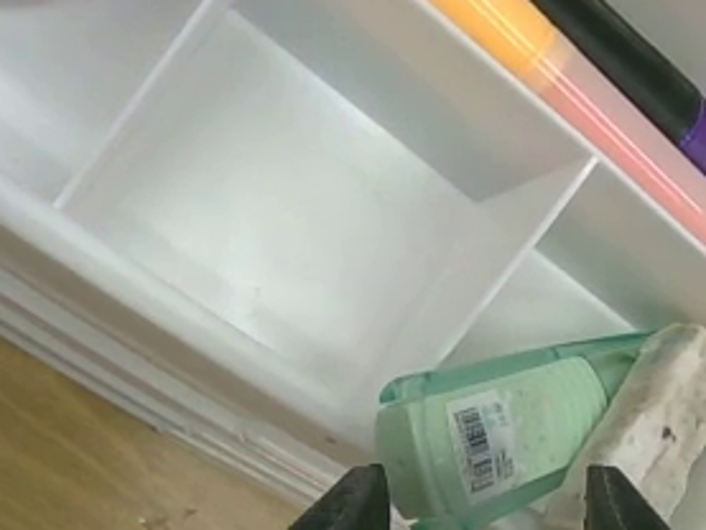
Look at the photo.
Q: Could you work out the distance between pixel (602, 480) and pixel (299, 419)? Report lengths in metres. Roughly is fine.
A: Looks like 0.06 m.
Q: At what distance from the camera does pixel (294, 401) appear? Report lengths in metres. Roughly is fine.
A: Looks like 0.17 m.
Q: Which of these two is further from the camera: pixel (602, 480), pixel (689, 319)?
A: Pixel (689, 319), by depth.
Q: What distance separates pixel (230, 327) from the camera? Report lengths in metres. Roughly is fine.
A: Close to 0.17 m.
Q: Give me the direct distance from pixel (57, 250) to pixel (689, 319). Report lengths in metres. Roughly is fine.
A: About 0.12 m, straight-line.
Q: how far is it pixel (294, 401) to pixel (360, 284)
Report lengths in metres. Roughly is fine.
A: It comes to 0.03 m.
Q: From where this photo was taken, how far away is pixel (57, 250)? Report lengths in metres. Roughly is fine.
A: Roughly 0.16 m from the viewpoint.
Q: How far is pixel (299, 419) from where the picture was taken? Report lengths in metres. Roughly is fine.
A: Close to 0.17 m.
